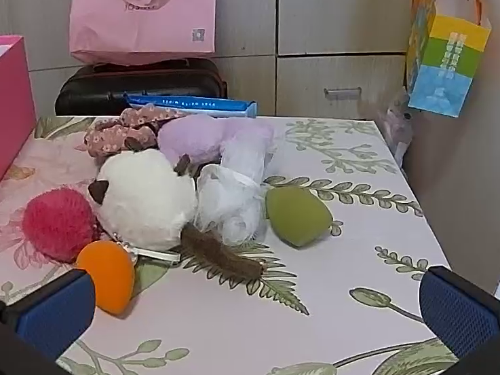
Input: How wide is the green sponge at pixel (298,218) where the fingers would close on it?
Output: 4.2 centimetres
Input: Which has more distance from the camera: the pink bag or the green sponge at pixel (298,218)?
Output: the pink bag
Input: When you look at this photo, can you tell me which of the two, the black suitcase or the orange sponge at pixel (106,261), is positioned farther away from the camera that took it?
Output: the black suitcase
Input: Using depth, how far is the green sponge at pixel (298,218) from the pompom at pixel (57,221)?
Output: 17.9 centimetres
